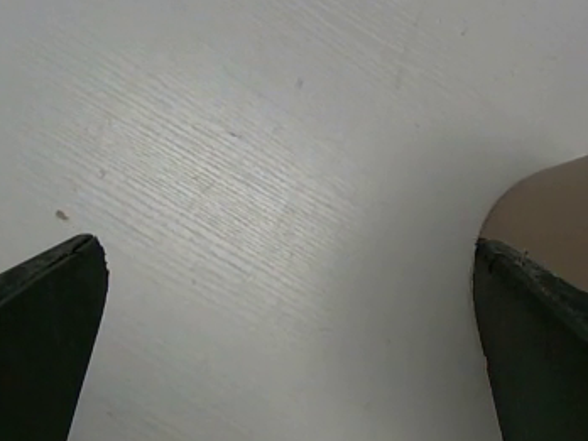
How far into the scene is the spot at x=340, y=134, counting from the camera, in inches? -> Approximately 15.5 inches
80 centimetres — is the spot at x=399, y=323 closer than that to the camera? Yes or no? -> Yes
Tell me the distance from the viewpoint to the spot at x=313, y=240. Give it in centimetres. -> Approximately 38.4 centimetres
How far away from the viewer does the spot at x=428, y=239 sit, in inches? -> Approximately 15.9 inches
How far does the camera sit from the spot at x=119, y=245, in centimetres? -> Approximately 35.4 centimetres
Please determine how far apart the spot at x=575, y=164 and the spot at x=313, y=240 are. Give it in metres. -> Approximately 0.154 metres
